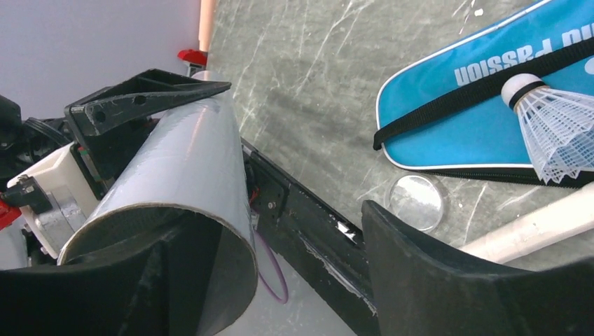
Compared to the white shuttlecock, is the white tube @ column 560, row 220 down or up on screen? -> down
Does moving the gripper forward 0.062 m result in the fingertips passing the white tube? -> Yes.
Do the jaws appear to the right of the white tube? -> No.
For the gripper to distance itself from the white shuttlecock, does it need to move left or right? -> left
